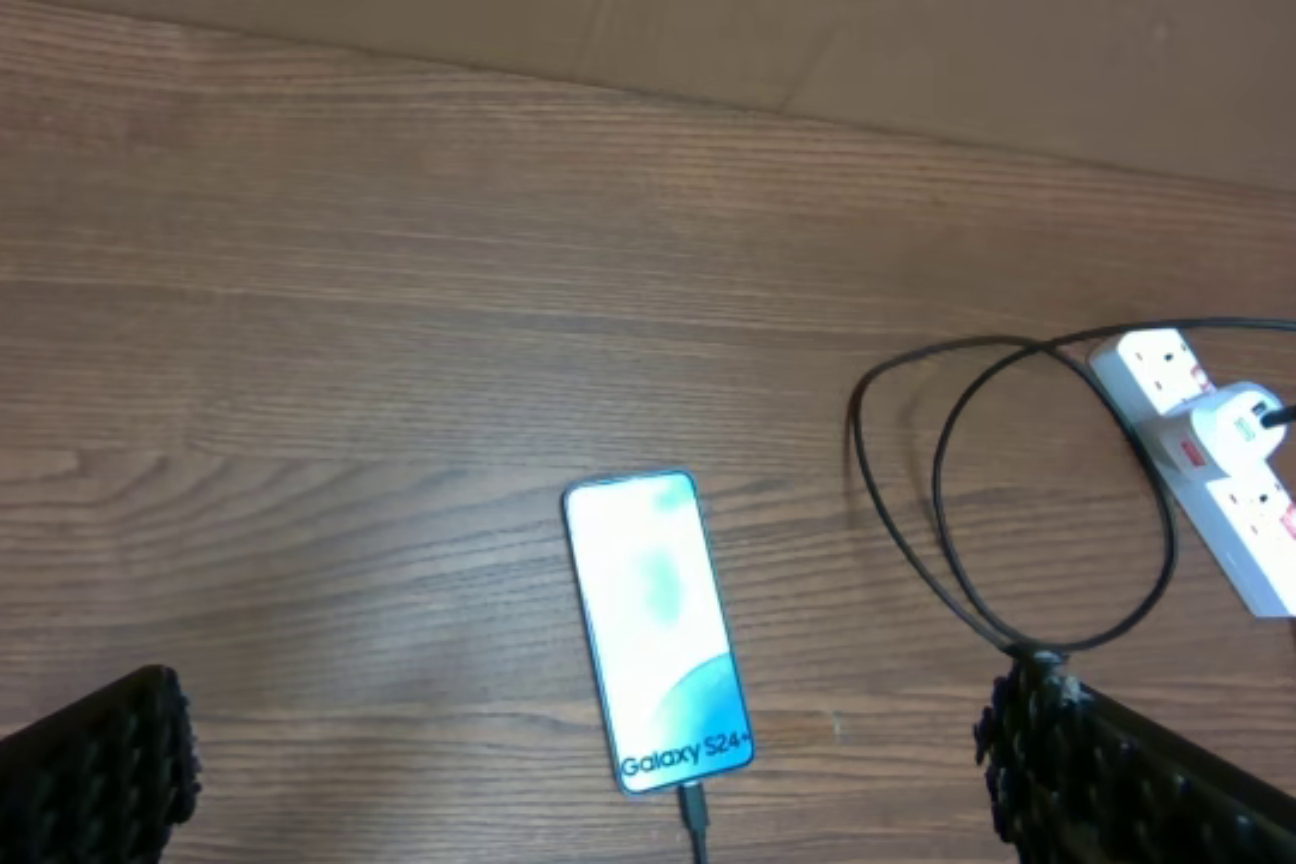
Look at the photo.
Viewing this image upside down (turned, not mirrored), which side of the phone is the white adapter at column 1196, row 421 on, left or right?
left
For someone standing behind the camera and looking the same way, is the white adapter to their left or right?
right
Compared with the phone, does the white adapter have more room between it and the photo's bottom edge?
yes
